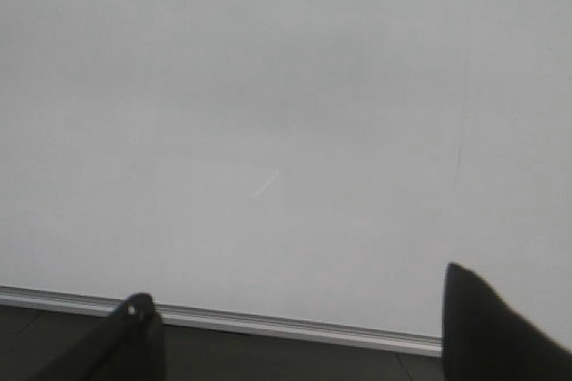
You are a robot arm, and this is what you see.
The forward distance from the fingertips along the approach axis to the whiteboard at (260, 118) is 22 centimeters.
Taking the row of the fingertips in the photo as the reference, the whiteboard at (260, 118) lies above it.
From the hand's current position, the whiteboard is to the left.
